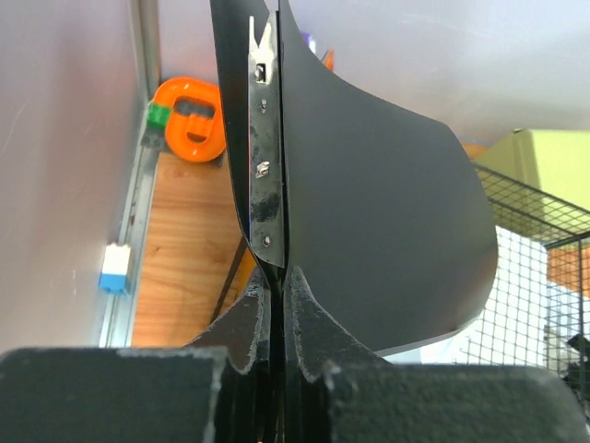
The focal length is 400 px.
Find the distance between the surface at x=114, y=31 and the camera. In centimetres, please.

44.1 centimetres or so.

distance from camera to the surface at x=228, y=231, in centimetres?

Depth: 60.8 centimetres.

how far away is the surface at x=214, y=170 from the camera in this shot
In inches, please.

Roughly 24.9 inches.

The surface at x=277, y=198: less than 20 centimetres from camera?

Yes

